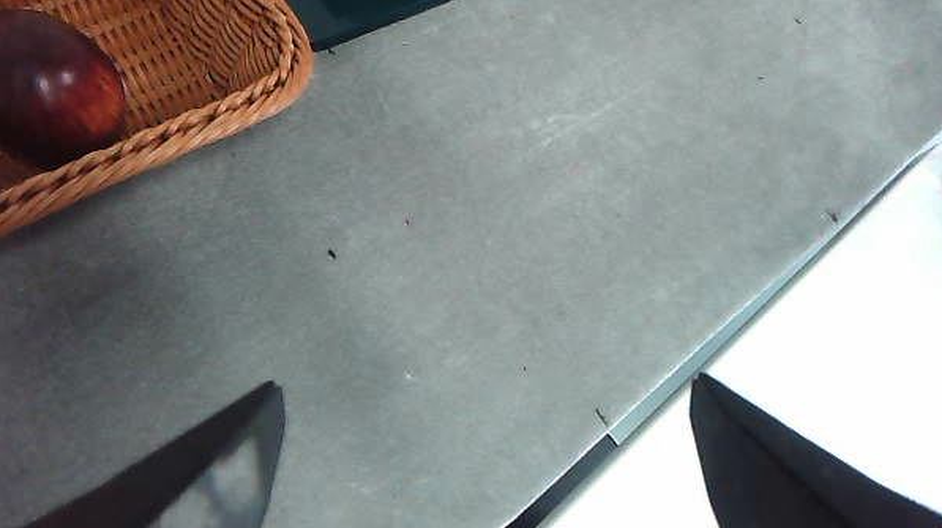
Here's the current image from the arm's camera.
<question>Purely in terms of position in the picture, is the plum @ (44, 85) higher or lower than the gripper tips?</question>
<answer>Higher</answer>
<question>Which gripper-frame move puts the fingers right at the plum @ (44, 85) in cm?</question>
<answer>Left 17.4 centimeters, then up 2.4 centimeters, then forward 17.6 centimeters</answer>
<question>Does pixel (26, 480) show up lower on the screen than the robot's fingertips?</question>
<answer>Yes</answer>
